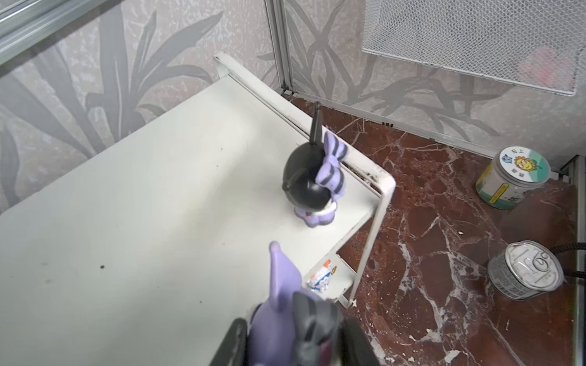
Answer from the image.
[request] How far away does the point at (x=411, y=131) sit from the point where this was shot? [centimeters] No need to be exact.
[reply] 66 cm
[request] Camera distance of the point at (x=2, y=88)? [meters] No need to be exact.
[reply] 0.31 m
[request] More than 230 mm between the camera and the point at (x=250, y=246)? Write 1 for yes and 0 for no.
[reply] 0
